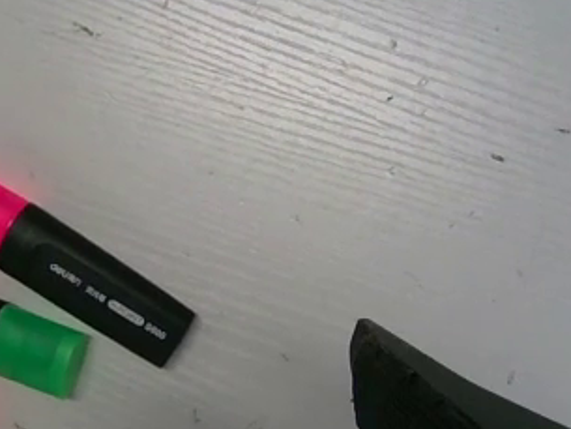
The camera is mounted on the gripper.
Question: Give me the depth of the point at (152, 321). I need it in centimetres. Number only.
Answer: 25.2

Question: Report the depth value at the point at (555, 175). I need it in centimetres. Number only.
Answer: 25.7

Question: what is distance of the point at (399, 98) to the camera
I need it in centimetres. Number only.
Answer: 26.1

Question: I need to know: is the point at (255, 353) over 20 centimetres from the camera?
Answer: Yes.

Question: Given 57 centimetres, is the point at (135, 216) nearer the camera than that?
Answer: Yes.

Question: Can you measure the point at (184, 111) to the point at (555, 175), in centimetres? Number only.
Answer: 12.7

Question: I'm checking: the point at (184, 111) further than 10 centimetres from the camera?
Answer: Yes.

